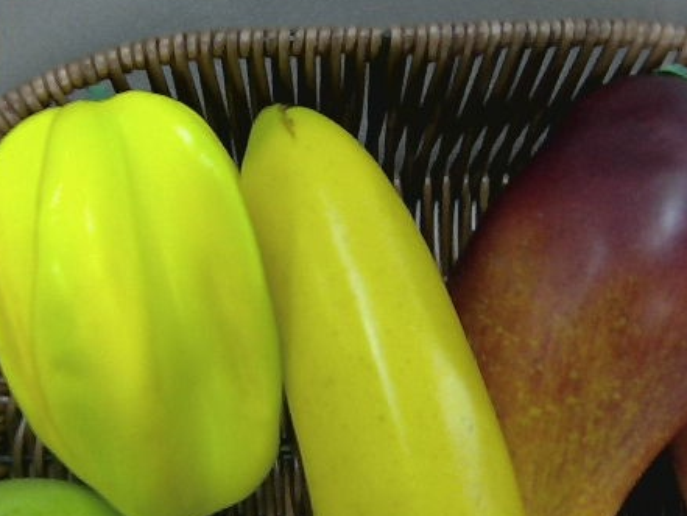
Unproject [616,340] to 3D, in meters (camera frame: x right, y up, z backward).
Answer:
(0.058, -0.018, -0.161)

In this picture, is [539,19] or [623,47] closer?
[623,47]

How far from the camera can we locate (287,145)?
160 mm

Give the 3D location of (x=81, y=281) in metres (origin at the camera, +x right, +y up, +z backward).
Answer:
(-0.049, -0.004, -0.132)

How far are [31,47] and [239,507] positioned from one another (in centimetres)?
15.1

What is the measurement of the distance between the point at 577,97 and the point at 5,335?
15.2 cm

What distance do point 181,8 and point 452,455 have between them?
0.150 m

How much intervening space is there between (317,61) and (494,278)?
0.069m

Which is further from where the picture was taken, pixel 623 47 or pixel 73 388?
pixel 623 47

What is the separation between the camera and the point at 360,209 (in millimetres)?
152

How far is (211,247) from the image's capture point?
0.471 ft

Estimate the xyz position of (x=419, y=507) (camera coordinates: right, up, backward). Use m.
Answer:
(0.014, -0.048, -0.141)

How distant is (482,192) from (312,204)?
81mm

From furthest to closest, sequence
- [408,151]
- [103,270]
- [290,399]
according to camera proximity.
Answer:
[408,151] → [290,399] → [103,270]

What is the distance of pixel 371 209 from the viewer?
153 mm

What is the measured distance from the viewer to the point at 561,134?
0.184 metres

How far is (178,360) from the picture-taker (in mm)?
142

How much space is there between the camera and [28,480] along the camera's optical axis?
0.177 m

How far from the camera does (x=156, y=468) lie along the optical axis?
149 millimetres

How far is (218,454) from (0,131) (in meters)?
0.093

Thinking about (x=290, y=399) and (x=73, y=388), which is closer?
(x=73, y=388)

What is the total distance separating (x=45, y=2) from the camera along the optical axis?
0.207 metres

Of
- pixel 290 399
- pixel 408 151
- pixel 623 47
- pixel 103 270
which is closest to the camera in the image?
pixel 103 270
